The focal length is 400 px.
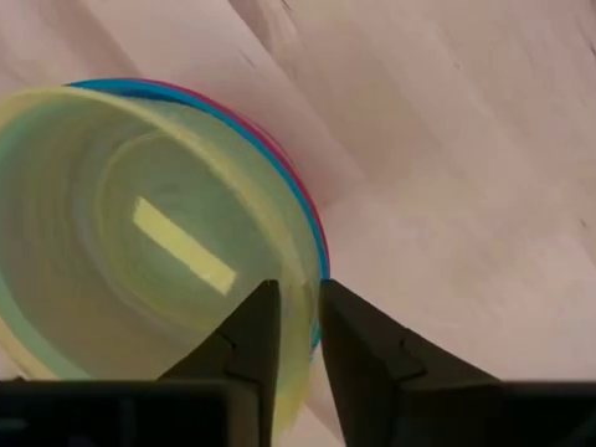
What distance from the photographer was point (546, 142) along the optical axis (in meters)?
0.142

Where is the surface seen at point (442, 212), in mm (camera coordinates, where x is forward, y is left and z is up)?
(155, -54, 4)

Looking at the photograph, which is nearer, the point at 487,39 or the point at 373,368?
the point at 373,368

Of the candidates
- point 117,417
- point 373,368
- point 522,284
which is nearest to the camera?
point 117,417

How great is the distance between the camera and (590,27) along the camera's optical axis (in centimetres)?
12.9

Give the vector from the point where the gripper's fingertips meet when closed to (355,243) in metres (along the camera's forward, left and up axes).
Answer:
(0.054, -0.021, 0.011)

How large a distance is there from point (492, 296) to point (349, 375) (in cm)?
10.9

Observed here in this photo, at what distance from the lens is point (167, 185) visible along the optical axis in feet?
0.474

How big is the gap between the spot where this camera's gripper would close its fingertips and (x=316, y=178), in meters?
0.059

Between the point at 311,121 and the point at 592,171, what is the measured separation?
98 mm

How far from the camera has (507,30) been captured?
0.131 meters

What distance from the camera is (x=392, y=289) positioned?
169mm

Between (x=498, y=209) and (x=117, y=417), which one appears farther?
(x=498, y=209)

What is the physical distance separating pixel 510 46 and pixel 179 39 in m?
0.111

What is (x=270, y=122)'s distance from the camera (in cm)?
14.9

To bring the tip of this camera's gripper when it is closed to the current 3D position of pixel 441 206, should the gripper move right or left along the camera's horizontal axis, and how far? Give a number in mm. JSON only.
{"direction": "right", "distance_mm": 51}

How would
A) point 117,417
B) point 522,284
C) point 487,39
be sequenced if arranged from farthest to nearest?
1. point 522,284
2. point 487,39
3. point 117,417

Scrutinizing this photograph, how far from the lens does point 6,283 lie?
0.423 ft

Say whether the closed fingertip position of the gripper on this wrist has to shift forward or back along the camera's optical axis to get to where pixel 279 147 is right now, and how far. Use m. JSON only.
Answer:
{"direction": "forward", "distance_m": 0.043}

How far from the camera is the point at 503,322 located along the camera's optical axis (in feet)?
0.554

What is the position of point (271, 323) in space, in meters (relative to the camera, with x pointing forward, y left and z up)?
(0.078, 0.005, -0.019)

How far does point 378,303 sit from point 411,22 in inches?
4.18

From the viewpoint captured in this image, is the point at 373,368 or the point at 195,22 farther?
the point at 195,22

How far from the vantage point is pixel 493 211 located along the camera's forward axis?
0.153m

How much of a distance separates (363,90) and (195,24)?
0.208 feet

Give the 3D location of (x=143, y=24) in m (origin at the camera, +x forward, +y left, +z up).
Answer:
(0.141, 0.056, 0.072)

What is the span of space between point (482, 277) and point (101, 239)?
149 mm
